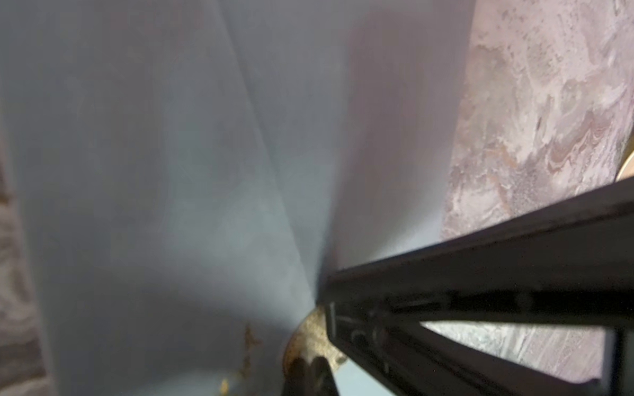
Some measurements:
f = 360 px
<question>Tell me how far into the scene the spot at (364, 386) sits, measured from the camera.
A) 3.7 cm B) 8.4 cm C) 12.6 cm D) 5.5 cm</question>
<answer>C</answer>
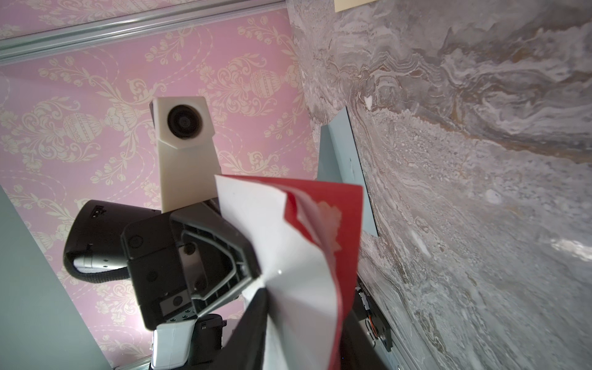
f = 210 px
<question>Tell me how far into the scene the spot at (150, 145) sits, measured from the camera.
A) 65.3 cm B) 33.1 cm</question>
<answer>A</answer>
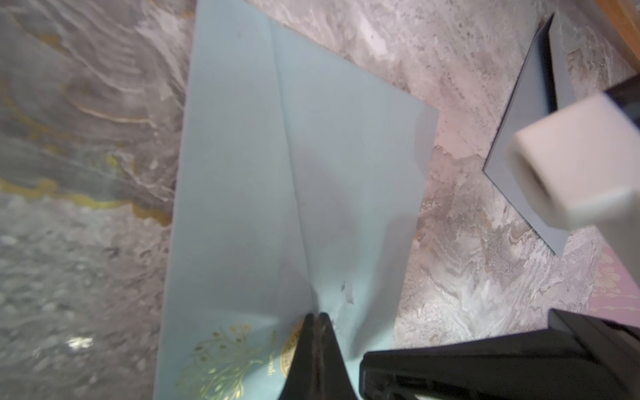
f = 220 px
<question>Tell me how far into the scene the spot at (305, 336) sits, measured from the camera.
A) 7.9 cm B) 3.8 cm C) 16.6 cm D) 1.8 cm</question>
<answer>A</answer>
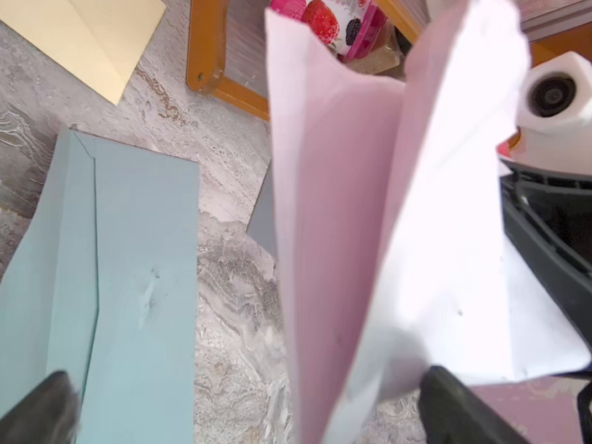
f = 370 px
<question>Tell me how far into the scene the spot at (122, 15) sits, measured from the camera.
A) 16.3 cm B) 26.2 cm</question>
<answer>B</answer>
